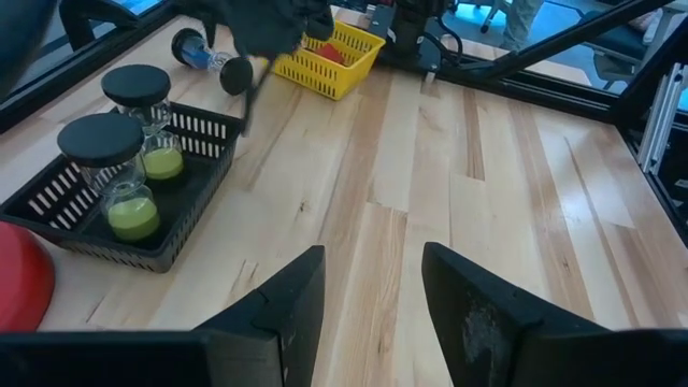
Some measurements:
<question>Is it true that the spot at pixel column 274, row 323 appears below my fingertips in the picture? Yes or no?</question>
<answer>yes</answer>
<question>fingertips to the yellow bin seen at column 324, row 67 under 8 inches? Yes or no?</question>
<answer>no</answer>
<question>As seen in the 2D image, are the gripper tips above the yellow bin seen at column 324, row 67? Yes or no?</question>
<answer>no</answer>
